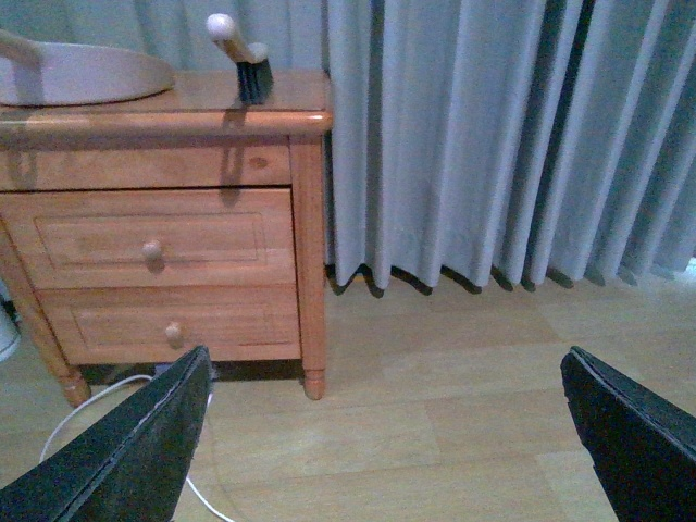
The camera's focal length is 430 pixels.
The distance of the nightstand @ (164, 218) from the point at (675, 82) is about 92.2 centimeters.
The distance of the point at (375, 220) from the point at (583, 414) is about 81.5 centimeters.
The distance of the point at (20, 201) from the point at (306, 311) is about 40.1 centimeters.
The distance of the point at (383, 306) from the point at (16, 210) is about 75.5 centimeters.
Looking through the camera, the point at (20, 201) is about 54.8 centimeters away.
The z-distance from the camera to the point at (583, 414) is 9.2 centimeters.
